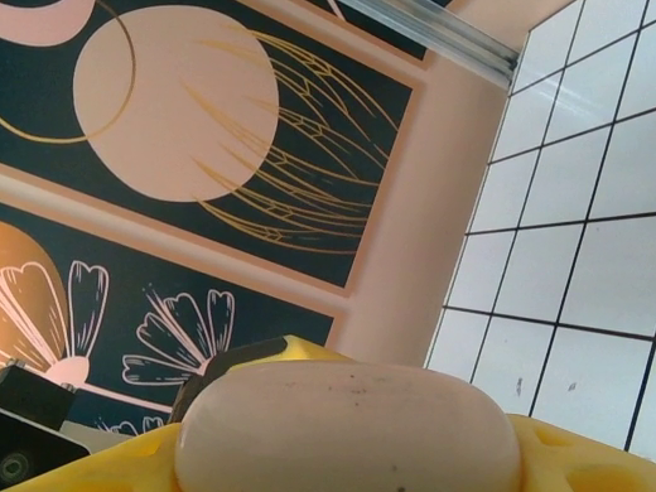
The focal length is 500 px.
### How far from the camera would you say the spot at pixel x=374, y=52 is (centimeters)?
71.8

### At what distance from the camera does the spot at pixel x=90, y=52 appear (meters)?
0.611

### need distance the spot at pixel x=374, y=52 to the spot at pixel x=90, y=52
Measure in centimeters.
37.1

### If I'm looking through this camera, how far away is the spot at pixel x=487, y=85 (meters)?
0.764

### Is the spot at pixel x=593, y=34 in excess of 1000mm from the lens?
Nope

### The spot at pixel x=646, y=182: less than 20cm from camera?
Nope

